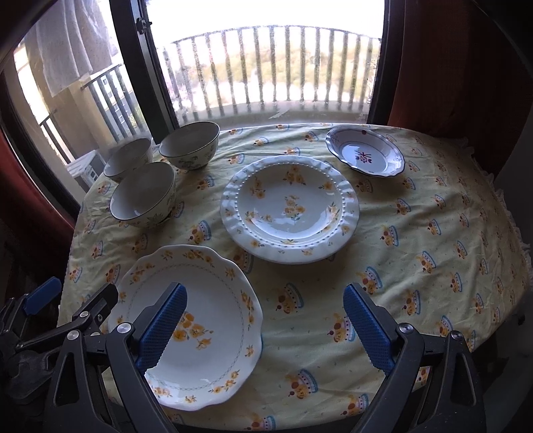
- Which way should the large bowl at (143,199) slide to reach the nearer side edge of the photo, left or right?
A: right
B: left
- B: left
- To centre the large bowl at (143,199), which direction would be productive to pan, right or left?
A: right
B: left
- B: left
